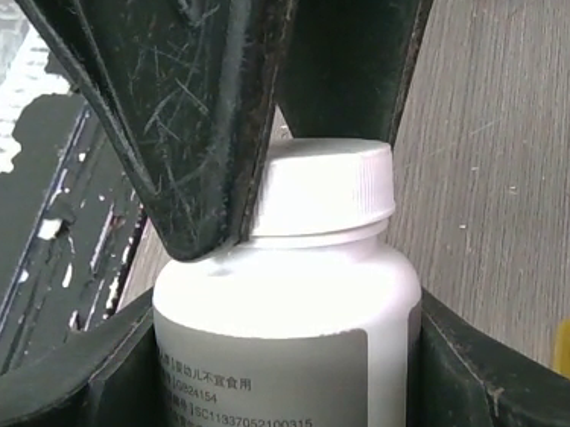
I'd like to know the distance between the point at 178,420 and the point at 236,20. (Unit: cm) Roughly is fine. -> 7 centimetres
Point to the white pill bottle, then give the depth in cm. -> 285,415, 9 centimetres
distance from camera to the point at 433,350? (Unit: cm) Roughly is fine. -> 10 centimetres
